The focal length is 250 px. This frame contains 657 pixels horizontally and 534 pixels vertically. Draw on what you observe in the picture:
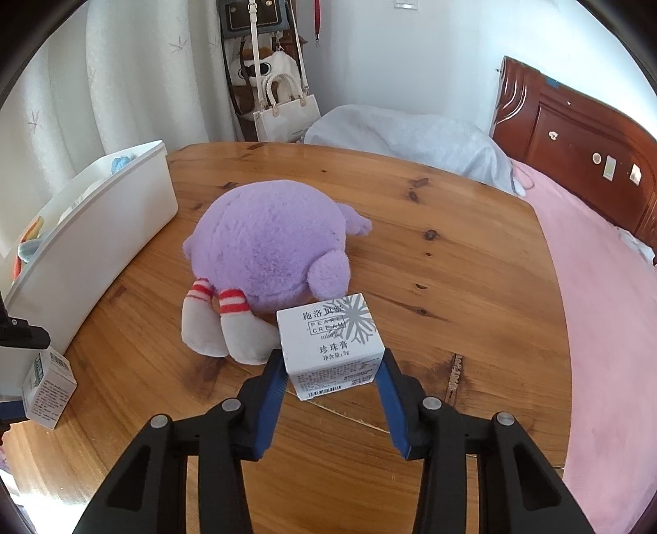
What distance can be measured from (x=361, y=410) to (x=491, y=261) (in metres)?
0.161

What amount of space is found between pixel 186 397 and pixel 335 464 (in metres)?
0.091

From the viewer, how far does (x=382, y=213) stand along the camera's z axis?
0.221m

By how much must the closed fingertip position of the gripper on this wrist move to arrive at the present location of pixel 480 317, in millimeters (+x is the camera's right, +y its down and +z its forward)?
(99, -17, 20)

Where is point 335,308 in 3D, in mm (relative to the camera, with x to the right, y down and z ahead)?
(2, 8, 111)

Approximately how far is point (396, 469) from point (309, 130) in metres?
0.684

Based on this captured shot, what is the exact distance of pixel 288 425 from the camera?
113mm

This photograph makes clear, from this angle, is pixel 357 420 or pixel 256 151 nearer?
pixel 357 420

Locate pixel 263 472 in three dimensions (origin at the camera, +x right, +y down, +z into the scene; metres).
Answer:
(-0.033, 0.090, 0.097)

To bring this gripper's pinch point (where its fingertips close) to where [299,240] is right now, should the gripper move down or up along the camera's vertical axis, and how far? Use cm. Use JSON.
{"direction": "up", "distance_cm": 5.9}

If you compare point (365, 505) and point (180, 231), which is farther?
point (180, 231)

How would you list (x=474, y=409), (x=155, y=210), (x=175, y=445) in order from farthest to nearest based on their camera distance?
(x=155, y=210)
(x=474, y=409)
(x=175, y=445)

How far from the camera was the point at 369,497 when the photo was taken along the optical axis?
0.088 m

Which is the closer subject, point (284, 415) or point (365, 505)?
point (365, 505)

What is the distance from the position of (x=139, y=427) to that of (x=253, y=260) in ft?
0.417

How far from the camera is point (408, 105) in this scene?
721 mm

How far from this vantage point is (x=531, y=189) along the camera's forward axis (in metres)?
0.480

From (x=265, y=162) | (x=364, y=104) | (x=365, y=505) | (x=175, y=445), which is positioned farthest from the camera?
(x=364, y=104)

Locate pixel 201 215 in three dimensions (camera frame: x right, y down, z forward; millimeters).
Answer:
(-136, -76, 231)

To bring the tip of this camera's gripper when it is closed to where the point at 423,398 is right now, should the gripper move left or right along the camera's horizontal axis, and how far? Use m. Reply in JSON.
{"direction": "right", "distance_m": 0.031}

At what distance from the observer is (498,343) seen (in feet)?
0.448

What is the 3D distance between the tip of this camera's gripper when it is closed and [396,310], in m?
0.053

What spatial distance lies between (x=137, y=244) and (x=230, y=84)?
27.10 inches

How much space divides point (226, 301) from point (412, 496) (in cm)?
13.0

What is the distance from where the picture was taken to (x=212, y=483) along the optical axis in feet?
0.139

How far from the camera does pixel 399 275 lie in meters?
0.174

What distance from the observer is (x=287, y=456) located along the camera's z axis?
10.3 centimetres
